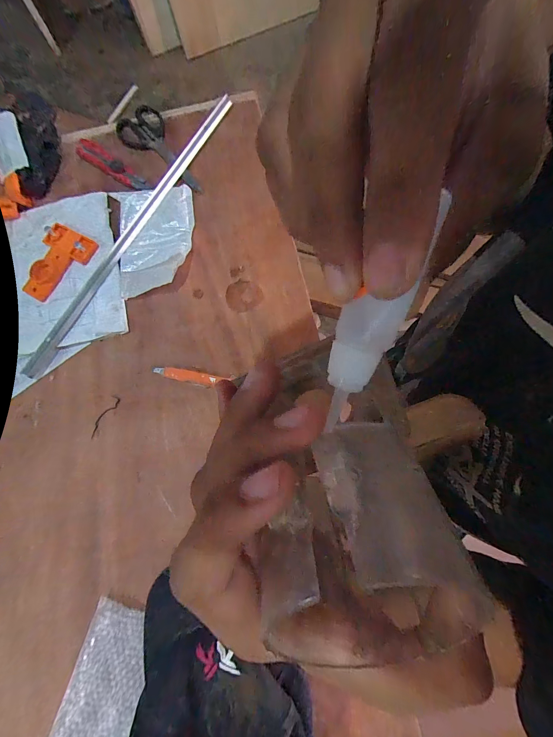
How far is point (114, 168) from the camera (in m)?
0.477
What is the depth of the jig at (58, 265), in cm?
44.3
